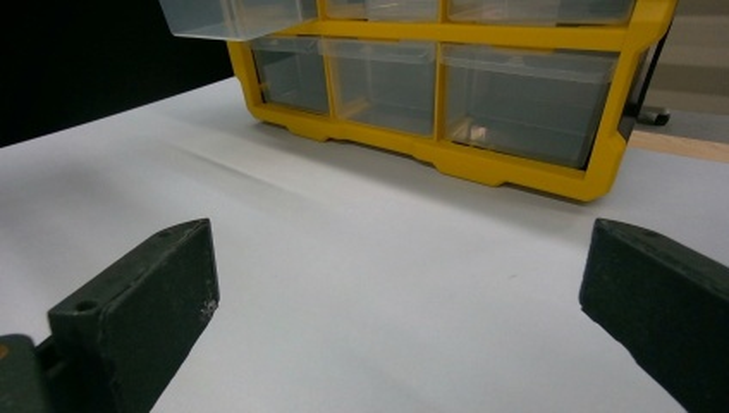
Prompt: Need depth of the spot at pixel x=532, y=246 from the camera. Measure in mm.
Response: 239 millimeters

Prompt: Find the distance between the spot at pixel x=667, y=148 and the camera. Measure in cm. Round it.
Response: 35 centimeters

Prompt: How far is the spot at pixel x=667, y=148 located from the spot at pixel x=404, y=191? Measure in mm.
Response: 257 millimeters

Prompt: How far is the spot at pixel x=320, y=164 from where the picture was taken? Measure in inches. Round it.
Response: 14 inches

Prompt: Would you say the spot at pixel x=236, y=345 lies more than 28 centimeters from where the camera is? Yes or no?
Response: no

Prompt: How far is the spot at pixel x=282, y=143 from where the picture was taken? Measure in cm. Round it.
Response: 41 centimeters

